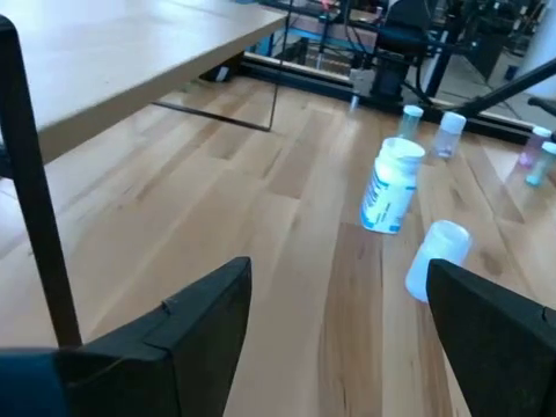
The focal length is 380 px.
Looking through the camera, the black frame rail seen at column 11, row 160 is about 103 mm away.
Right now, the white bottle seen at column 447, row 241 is 187 mm from the gripper tips.
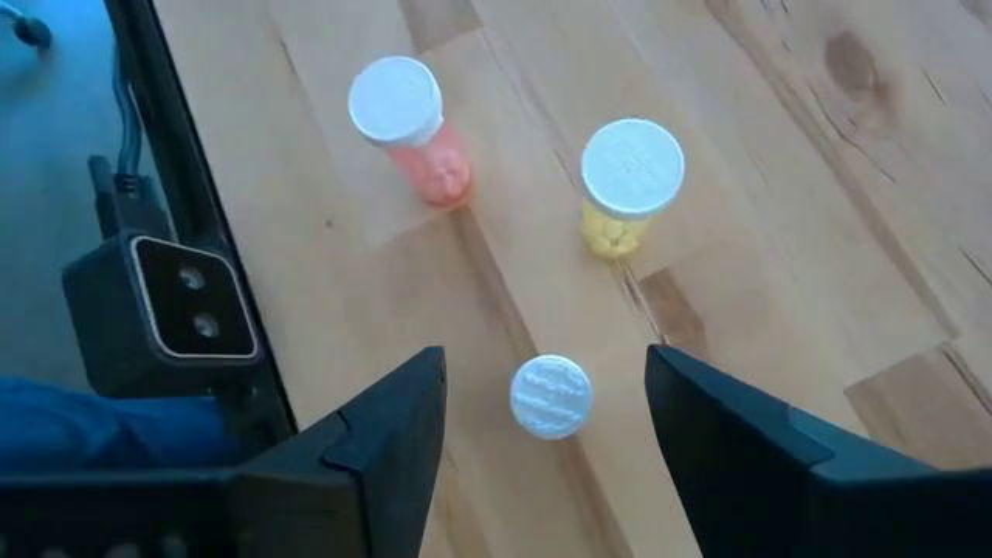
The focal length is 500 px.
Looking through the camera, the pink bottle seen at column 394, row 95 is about 141 mm away.
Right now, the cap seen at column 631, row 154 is 59 mm from the gripper tips.
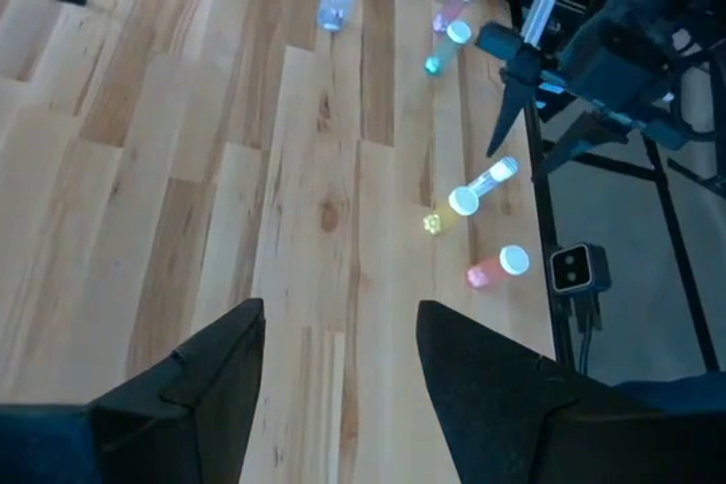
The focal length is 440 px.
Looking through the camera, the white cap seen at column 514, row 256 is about 393 mm away.
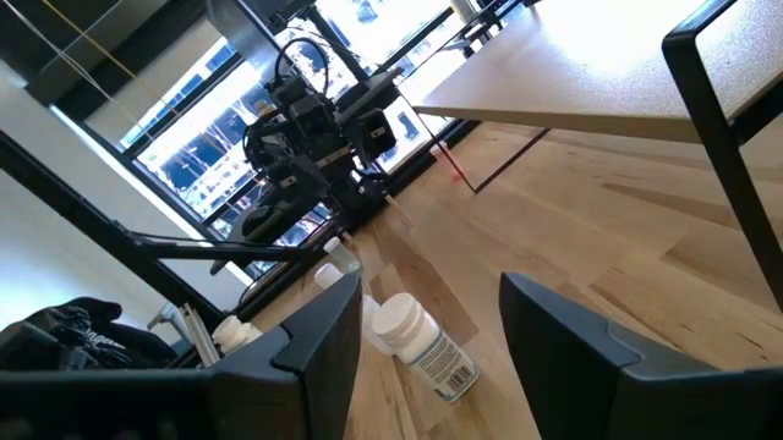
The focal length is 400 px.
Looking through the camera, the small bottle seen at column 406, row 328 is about 283 mm away.
